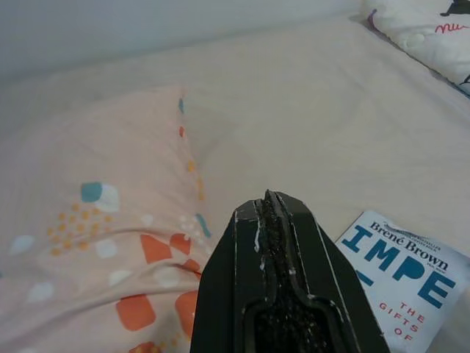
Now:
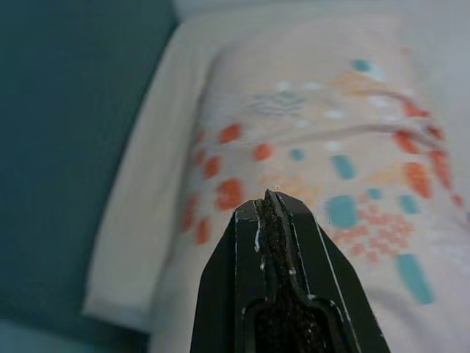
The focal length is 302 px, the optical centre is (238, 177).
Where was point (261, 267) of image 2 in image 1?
on the gripper
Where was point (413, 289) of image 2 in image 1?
out of view
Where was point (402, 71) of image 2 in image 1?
[160, 174]
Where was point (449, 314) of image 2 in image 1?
out of view
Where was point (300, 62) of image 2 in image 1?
[21, 197]
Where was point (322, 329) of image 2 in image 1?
on the gripper
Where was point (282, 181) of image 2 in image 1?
out of view
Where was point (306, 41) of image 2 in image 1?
[38, 158]
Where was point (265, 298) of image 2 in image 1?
on the gripper
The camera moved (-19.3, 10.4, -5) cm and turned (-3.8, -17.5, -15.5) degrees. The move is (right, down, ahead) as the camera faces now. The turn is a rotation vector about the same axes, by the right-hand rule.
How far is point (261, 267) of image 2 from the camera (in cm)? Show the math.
Same point in image 1: it moves with the camera, so can't triangulate
Estimated depth ≈ 6.8 cm
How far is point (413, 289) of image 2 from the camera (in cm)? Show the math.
Same point in image 1: out of view, so can't triangulate
Estimated depth ≈ 22.3 cm
